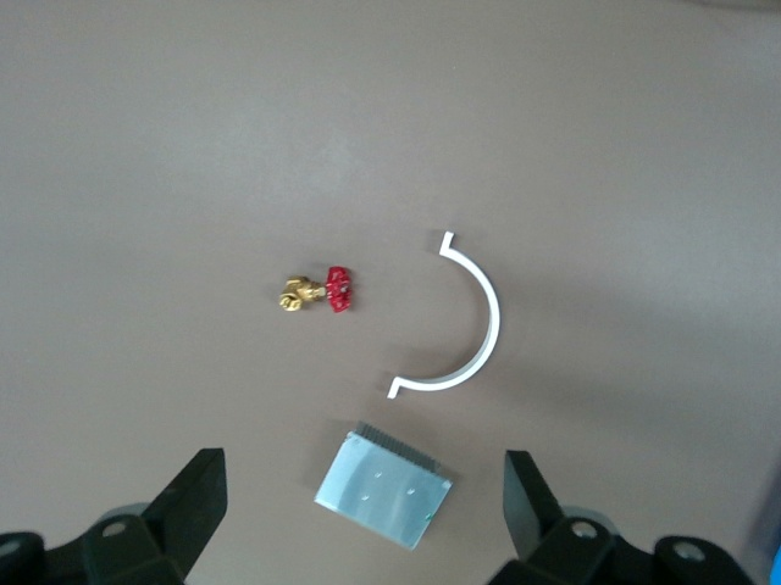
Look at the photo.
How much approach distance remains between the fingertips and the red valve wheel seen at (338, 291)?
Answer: 13.6 inches
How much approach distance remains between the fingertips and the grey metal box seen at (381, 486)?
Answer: 14.2 inches
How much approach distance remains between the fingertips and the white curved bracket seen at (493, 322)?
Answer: 14.1 inches
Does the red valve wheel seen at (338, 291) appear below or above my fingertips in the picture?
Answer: Above
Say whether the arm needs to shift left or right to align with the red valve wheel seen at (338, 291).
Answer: Left
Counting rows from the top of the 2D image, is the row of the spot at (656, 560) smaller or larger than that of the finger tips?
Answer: Larger
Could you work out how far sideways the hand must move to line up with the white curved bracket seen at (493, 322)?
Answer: Right by 4.7 inches
